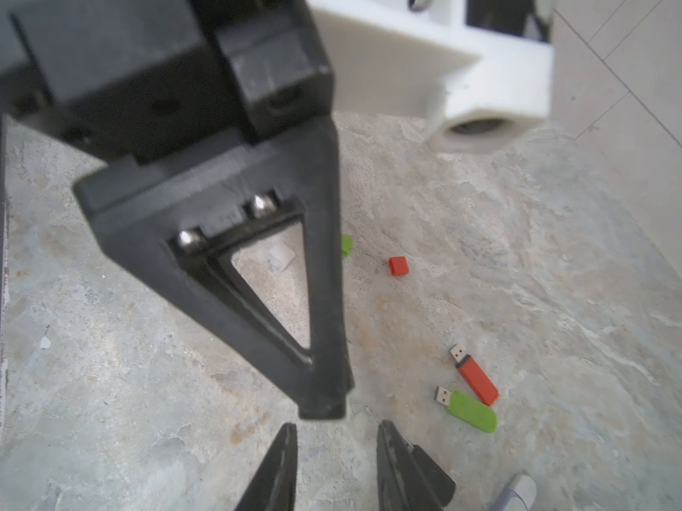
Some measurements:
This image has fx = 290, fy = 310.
Question: Please report the distance between the lens and point [403, 195].
Answer: 343 mm

Question: What's the range from the camera to point [79, 268]?
Answer: 227 mm

Question: Tell me how far into the scene point [148, 203] sits, measured from the camera.
Answer: 76 mm

Question: the depth at point [184, 216]?
Answer: 77 mm

Question: Camera-to-point [635, 409] range?
Answer: 288 mm

Question: Say how far point [555, 485] is from point [184, 216].
Answer: 335 mm

Question: Relative to point [555, 485], how far back does point [499, 171] sit?
Answer: 164 mm

